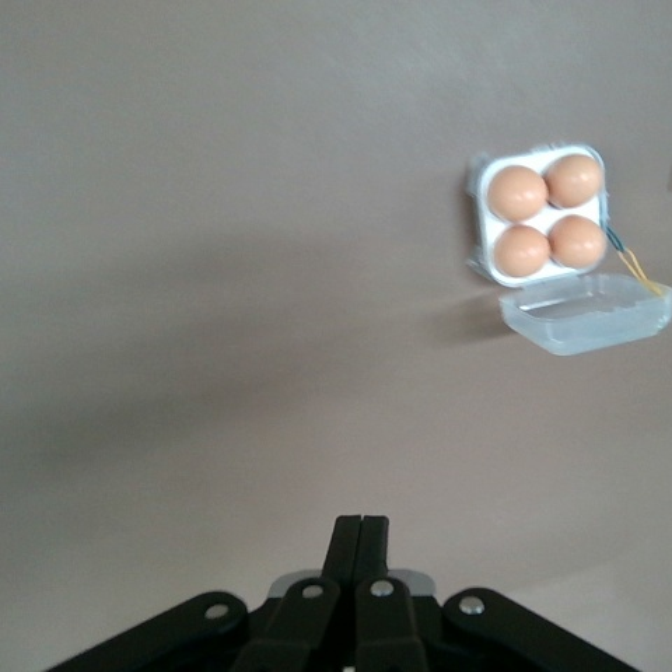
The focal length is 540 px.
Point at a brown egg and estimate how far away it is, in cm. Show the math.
Pixel: (574, 178)
Endpoints: (547, 185), (602, 174)
Size in pixels = sqrt((602 - 547)**2 + (185 - 174)**2) = 56 px
Actual size ~ 4.0 cm
Distance from the camera = focal length * actual size / size in pixels = 540 * 4.0 / 56 = 38.6 cm
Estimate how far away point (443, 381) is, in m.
0.496
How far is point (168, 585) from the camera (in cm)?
51.4
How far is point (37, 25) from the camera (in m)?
0.354
